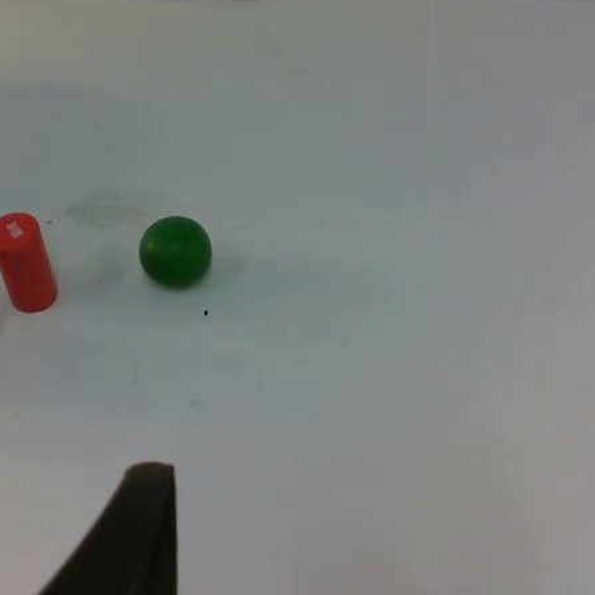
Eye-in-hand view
Input: If the wrist camera were aimed at the green ball, which way should it pan to aim at the red cylinder at (16, 242), left or right?
Output: left
Input: Is the green ball closer to the image's left edge than to its right edge?
Output: yes
Input: Which direction of camera yaw, left or right, would take the red cylinder at (16, 242) farther from the middle of the image?
Output: right
